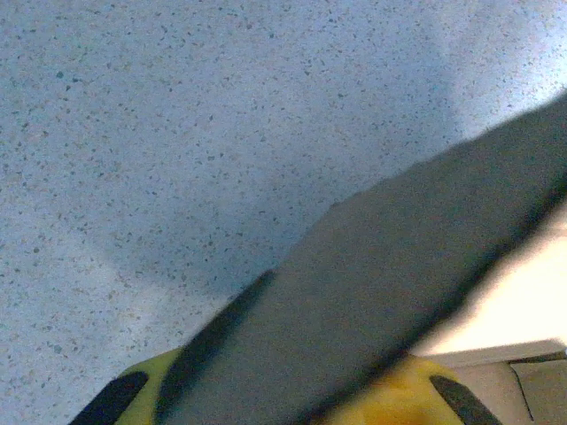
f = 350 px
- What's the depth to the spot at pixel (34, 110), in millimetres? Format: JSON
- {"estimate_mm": 211}
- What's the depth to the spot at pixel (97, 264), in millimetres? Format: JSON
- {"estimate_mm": 219}
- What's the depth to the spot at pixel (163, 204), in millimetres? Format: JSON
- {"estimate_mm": 230}
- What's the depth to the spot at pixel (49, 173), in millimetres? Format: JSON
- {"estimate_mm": 212}
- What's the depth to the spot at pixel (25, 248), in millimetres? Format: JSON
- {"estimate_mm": 208}
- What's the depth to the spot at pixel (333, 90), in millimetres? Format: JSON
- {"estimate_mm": 266}
